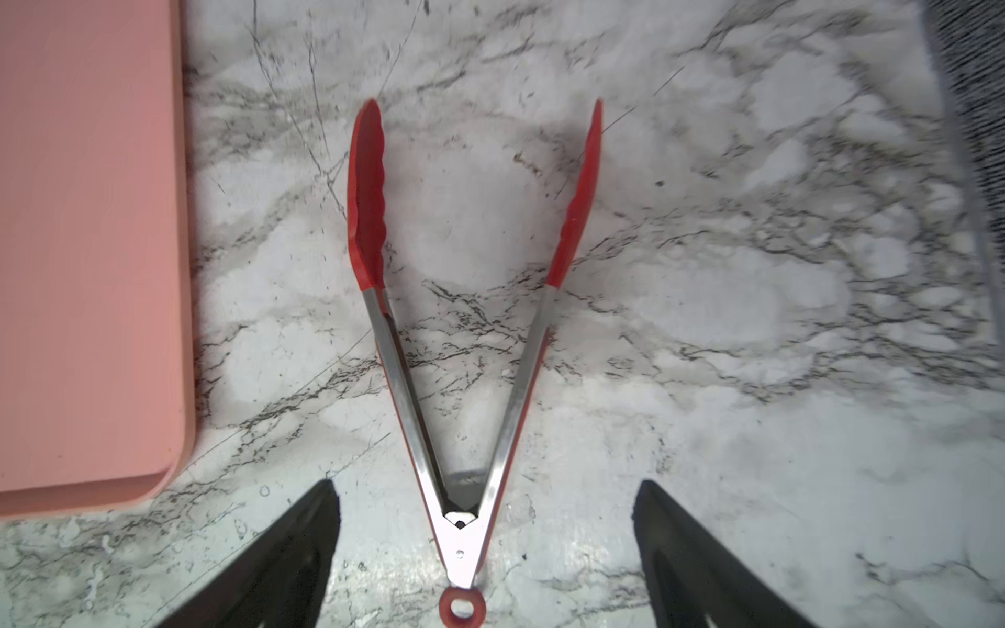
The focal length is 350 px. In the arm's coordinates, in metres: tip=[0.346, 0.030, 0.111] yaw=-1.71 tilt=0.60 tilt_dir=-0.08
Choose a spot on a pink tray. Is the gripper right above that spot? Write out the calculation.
Pink tray: at (96, 308)
Where the gripper would land: (491, 425)
Offset right in the picture ≈ -0.227 m
Offset up in the picture ≈ 0.061 m
Picture right, in the arm's axes = (cos(yaw), sin(yaw)) = (cos(-1.71), sin(-1.71)) = (-0.139, -0.990)
Picture up, in the arm's axes = (-sin(yaw), cos(yaw)) = (0.990, -0.139)
Move = offset right · picture right + offset up · picture up = -0.227 · (-0.139, -0.990) + 0.061 · (0.990, -0.139) = (0.092, 0.216) m
Goal = tip + move = (0.346, 0.030) + (0.092, 0.216) = (0.438, 0.246) m
Distance to move = √(0.092² + 0.216²) = 0.235 m
Lined up (within 0.02 m)? 0.235 ≥ 0.02, so no
